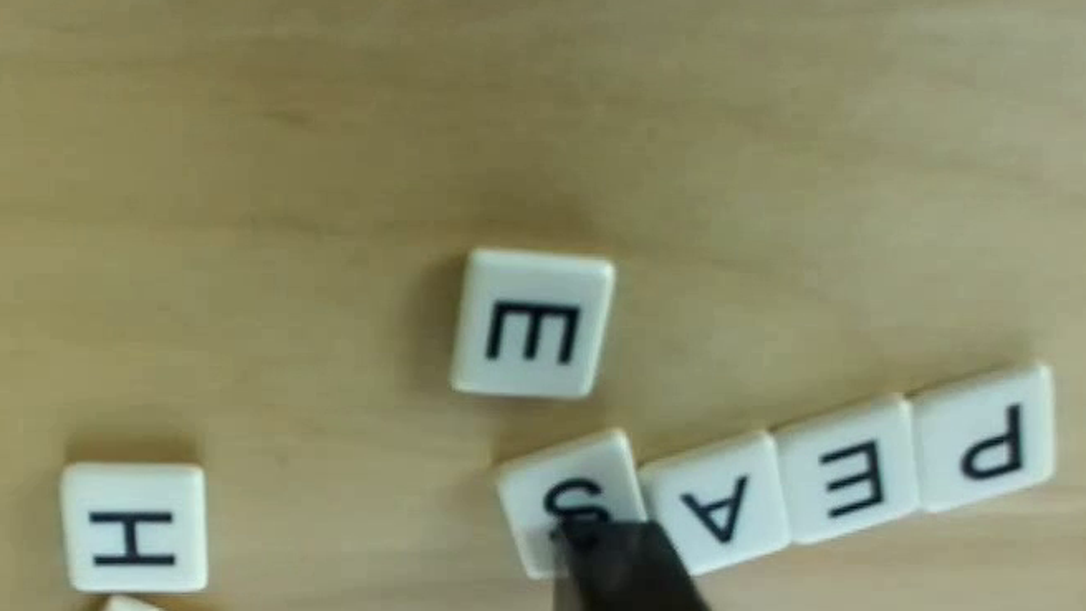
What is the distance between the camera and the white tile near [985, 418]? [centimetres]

16.6 cm

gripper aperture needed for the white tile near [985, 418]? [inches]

0.7 in

